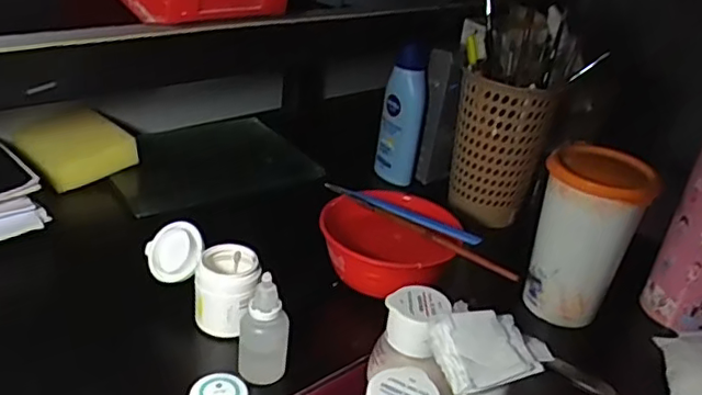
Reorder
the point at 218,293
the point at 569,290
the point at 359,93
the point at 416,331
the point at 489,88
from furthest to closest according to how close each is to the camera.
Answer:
the point at 359,93 → the point at 489,88 → the point at 569,290 → the point at 218,293 → the point at 416,331

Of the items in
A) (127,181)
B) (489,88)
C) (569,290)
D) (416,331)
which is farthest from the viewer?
(127,181)

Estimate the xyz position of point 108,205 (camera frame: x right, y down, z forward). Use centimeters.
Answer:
(-21.7, 0.7, 58.5)

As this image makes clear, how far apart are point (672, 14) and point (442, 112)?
484mm

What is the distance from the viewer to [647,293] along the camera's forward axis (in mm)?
526

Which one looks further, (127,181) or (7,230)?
(127,181)

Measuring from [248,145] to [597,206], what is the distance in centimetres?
37.0

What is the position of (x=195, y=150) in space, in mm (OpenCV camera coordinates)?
(-158, -47, 666)

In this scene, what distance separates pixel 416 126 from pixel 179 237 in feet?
0.932

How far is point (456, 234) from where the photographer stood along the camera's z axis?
19.65 inches

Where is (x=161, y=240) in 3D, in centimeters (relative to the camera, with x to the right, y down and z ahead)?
(-13.5, 3.1, 46.6)

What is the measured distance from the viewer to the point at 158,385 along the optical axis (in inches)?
16.89

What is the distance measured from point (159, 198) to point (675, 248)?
17.17 inches

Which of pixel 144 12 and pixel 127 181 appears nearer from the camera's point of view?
pixel 144 12

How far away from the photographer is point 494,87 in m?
0.552

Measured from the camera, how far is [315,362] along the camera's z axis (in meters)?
0.510

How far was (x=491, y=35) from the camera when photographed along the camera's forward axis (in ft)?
1.987

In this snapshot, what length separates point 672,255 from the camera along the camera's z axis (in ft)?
1.643

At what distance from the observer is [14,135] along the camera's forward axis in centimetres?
61.9

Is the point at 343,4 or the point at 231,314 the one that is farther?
the point at 343,4

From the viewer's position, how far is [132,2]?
18.16 inches

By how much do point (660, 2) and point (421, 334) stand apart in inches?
31.79

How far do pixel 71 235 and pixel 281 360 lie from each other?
24.8 centimetres
